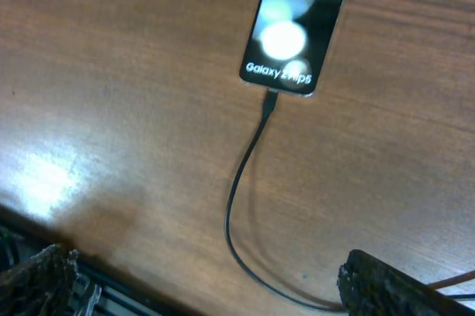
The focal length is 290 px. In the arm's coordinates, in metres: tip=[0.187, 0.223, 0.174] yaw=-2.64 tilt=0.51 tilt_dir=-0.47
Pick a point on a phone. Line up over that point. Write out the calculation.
Phone: at (294, 22)
Where the gripper would land: (270, 191)
Offset right in the image ≈ 0.021 m
Offset up in the image ≈ 0.154 m
Image right, in the arm's axes = (cos(yaw), sin(yaw)) = (cos(-2.64), sin(-2.64)) = (-0.877, -0.481)
Image up, in the arm's axes = (-sin(yaw), cos(yaw)) = (0.481, -0.877)
Move = offset right × image right + offset up × image up = 0.021 × (-0.877, -0.481) + 0.154 × (0.481, -0.877) = (0.056, -0.145) m
New position = tip + move = (0.187, 0.223) + (0.056, -0.145) = (0.243, 0.078) m
Distance to move = √(0.056² + (-0.145)²) = 0.155 m
Lined up to begin with (within 0.02 m)? 0.155 ≥ 0.02, so no
